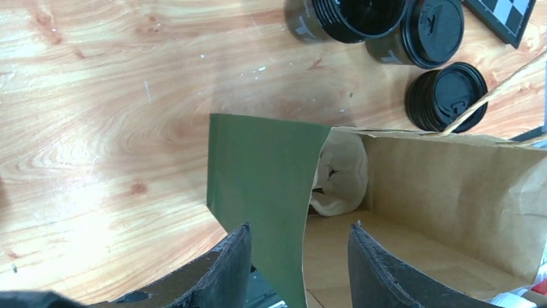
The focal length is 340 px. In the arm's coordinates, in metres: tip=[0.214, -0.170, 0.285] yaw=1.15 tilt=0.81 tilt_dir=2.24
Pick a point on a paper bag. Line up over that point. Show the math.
Paper bag: at (456, 209)
Spot straight below the gripper: (194, 164)
Error right in the image ~ 0.217 m
Error up in the image ~ -0.033 m
Image right, in the arm's axes = (cos(yaw), sin(yaw)) = (cos(1.15), sin(1.15)) = (0.408, 0.913)
Image up, in the arm's axes = (-sin(yaw), cos(yaw)) = (-0.913, 0.408)
Move = error right * image right + error up * image up = 0.217 * (0.408, 0.913) + (-0.033) * (-0.913, 0.408) = (0.119, 0.185) m
Target = tip + move = (0.214, -0.170) + (0.119, 0.185) = (0.333, 0.015) m
Distance to move = sqrt(0.119**2 + 0.185**2) = 0.220 m
Lined up before the move (within 0.02 m)? 0.220 >= 0.02, so no
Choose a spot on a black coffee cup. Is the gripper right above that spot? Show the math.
Black coffee cup: at (422, 43)
Spot straight below the gripper: (194, 164)
Error right in the image ~ 0.231 m
Error up in the image ~ 0.137 m
Image right, in the arm's axes = (cos(yaw), sin(yaw)) = (cos(1.15), sin(1.15)) = (0.408, 0.913)
Image up, in the arm's axes = (-sin(yaw), cos(yaw)) = (-0.913, 0.408)
Move = error right * image right + error up * image up = 0.231 * (0.408, 0.913) + 0.137 * (-0.913, 0.408) = (-0.031, 0.267) m
Target = tip + move = (0.214, -0.170) + (-0.031, 0.267) = (0.183, 0.097) m
Distance to move = sqrt((-0.031)**2 + 0.267**2) = 0.269 m
Lined up (within 0.02 m)? 0.269 >= 0.02, so no
